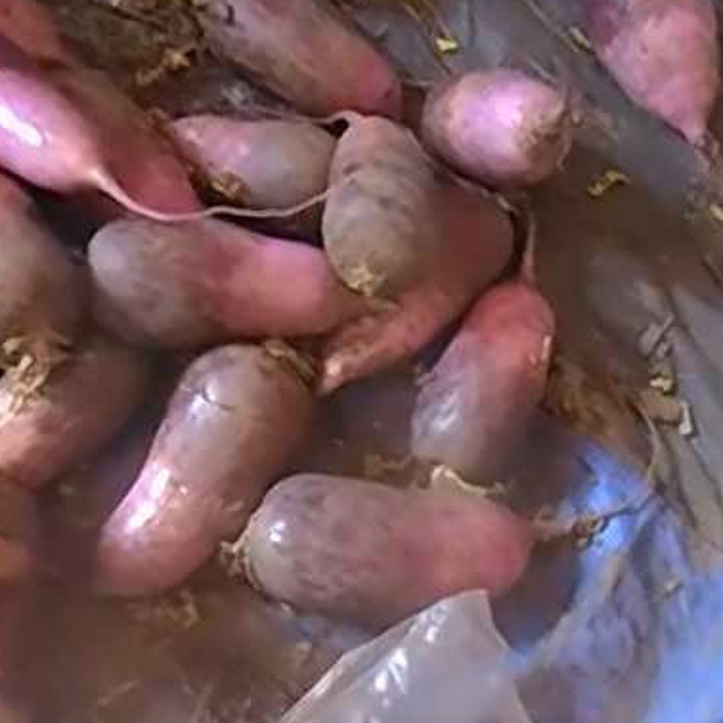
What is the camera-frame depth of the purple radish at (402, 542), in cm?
62.6
